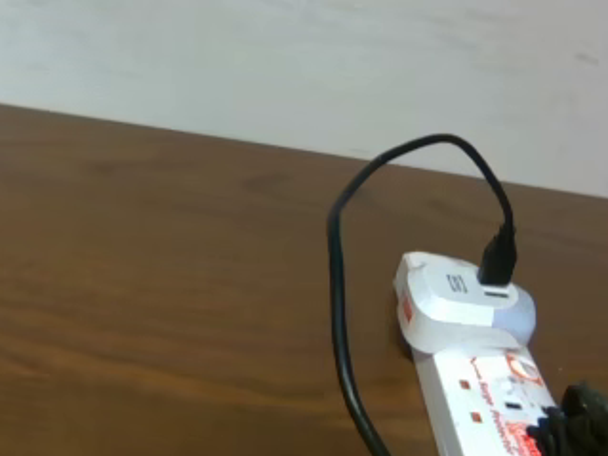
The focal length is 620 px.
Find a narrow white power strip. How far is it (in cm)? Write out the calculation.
Position in the image: (467, 321)
Edges: (431, 422), (551, 397)
Size in the image = sqrt((551 - 431)^2 + (422 - 397)^2) = 123 px
Real size: about 6.4 cm
Depth = focal length * real size / size in the image = 620 * 6.4 / 123 = 32.3 cm
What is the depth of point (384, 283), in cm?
44.4
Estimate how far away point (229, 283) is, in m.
0.419
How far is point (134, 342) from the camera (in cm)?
35.8
